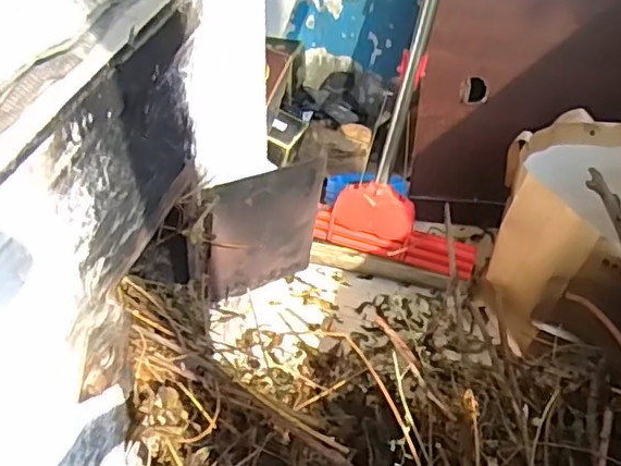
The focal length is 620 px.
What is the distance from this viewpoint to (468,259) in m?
1.111

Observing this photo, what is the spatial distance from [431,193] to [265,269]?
50.8cm

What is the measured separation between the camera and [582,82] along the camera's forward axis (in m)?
1.159

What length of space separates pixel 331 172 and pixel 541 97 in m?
0.426

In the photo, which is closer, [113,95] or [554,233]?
[113,95]

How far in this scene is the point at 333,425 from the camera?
87.8cm

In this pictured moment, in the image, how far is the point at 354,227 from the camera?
1105mm

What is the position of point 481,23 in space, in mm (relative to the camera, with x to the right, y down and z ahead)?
(306, -376, 1135)

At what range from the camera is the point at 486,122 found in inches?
47.71

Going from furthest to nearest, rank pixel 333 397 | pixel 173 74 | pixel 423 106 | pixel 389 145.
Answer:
pixel 423 106, pixel 389 145, pixel 333 397, pixel 173 74

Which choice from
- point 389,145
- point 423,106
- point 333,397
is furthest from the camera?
point 423,106

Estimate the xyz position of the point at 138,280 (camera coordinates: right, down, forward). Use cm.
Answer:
(-22.5, 6.2, 81.1)

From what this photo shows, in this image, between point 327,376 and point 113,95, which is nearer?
point 113,95

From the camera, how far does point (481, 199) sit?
4.115 ft

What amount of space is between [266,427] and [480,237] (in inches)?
23.43

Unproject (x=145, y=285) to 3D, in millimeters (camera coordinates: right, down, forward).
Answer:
(-216, 69, 808)

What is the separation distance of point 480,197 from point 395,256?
28.3 cm

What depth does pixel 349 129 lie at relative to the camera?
135.2cm

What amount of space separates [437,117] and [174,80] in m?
0.681

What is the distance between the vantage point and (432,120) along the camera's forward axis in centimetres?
121.4

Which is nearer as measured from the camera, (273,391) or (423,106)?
(273,391)

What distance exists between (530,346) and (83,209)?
29.75 inches

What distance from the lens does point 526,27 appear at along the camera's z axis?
1133mm
